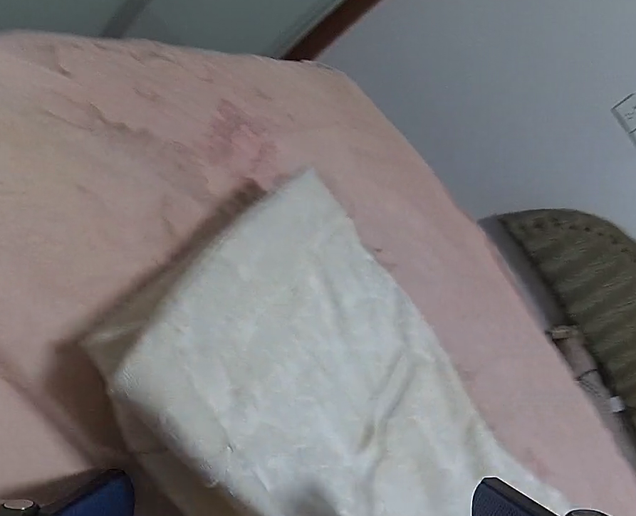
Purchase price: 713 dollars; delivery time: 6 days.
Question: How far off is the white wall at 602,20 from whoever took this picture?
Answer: 131.4 cm

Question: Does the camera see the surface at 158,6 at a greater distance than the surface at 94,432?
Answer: Yes

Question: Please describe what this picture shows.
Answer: The picture shows a tilted view of a folded cream-coloured cloth lying on a pink covered surface that resembles a bed, with a pale wall and a patterned, rounded object in the background.

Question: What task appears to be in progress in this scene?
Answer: The gripper appears to be folding or handling a piece of cloth.

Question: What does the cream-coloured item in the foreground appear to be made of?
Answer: Soft fabric

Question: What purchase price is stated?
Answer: The stated purchase price is 713 dollars.

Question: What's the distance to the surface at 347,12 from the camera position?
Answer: 150.1 cm

